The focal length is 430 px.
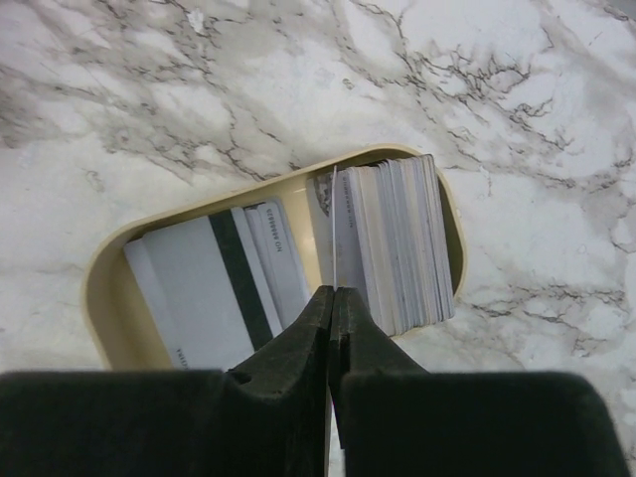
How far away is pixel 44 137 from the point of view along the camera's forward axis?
0.24 m

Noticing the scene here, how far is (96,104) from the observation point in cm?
23.9

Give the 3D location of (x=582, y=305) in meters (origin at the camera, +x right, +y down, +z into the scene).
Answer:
(0.194, 0.049, 0.296)

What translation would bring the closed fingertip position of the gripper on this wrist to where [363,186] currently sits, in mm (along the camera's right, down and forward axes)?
(15, -44, 58)

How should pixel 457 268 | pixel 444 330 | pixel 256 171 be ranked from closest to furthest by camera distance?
pixel 457 268 → pixel 256 171 → pixel 444 330

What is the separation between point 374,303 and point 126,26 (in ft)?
0.65

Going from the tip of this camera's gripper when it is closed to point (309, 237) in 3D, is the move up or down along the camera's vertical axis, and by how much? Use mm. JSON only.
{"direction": "up", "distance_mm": 20}

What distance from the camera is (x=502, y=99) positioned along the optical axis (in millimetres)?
276

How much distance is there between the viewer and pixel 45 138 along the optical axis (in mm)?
237

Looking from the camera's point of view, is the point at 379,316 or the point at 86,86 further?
the point at 86,86

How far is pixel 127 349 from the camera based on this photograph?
0.23m

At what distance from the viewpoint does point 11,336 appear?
0.24 metres

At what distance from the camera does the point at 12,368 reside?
24.2 centimetres

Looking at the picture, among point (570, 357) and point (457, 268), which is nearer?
point (457, 268)

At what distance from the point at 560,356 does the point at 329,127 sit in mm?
231

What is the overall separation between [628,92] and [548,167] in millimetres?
88

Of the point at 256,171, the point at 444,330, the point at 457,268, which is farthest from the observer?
the point at 444,330

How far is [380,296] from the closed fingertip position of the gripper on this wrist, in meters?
0.07

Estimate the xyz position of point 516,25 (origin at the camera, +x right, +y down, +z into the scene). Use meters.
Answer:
(0.132, -0.142, 0.275)

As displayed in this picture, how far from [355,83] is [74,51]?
0.498 ft

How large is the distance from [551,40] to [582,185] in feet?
0.34

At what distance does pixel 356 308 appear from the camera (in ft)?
0.39

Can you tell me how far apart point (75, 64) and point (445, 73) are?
21.1 centimetres

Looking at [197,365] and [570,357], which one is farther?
[570,357]

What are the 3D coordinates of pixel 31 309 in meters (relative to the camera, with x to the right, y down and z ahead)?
(-0.151, 0.038, 0.241)

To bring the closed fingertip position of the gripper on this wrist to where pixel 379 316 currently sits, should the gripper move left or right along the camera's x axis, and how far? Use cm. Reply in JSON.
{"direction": "right", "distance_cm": 2.3}

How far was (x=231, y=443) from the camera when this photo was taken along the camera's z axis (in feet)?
0.12
